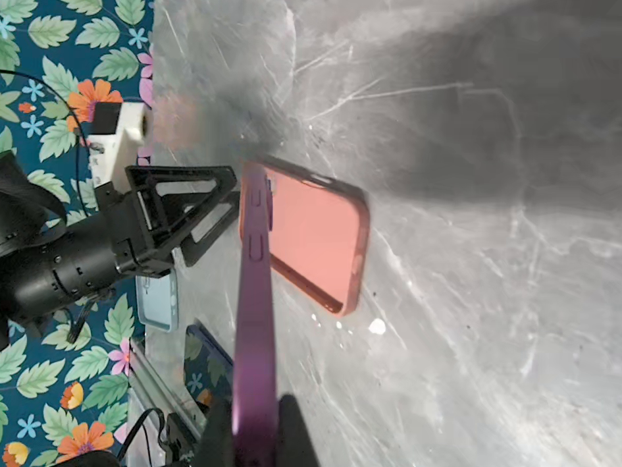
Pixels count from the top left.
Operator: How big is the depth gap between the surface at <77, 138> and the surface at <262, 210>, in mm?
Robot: about 503 mm
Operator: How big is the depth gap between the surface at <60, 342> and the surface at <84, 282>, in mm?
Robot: about 361 mm
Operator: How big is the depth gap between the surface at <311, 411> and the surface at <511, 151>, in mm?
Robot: about 134 mm
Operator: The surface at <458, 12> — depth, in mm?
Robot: about 226 mm
